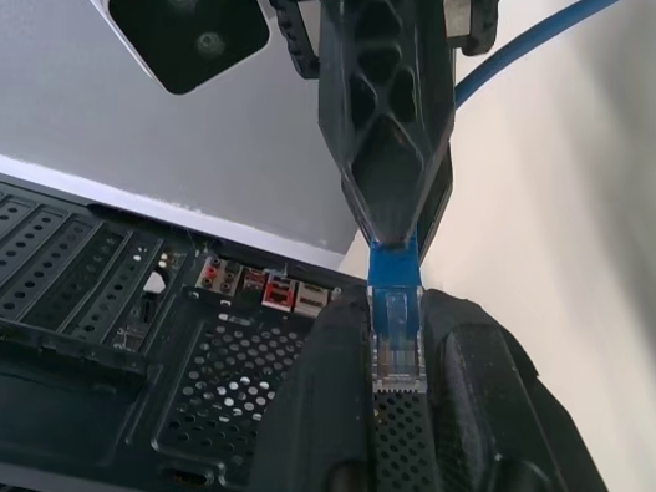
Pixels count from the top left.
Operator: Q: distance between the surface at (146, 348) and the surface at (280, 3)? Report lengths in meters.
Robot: 0.211 meters
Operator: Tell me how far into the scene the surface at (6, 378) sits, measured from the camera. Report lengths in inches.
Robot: 9.3 inches
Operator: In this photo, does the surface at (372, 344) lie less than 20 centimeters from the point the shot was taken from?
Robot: yes
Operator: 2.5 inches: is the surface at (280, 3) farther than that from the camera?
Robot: yes
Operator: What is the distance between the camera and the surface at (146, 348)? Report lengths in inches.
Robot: 11.1 inches
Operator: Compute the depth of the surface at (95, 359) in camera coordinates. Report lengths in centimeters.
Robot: 25.0 centimeters
